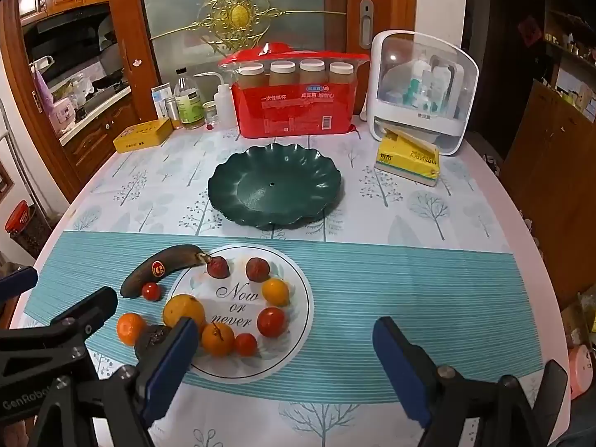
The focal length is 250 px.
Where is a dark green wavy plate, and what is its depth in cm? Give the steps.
Pixel: (280, 185)
Opposite edges: (208, 188), (340, 180)
Size in the image = sqrt((340 - 208)^2 + (188 - 180)^2) = 132 px
Real size: about 24.0 cm
Distance = focal length * real size / size in the image = 250 * 24.0 / 132 = 45.5 cm
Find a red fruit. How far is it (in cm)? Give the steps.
Pixel: (271, 326)
Opposite edges: (256, 322), (284, 322)
Size in the image = 284 - 256 = 28 px
Real size: about 3.3 cm
Distance = focal length * real size / size in the image = 250 * 3.3 / 28 = 29.5 cm
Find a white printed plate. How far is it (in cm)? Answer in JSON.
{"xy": [232, 300], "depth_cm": 32.6}
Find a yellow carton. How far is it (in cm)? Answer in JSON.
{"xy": [145, 134], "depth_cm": 59.7}
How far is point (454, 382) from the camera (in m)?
0.066
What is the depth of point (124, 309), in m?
0.319
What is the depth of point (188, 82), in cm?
56.6
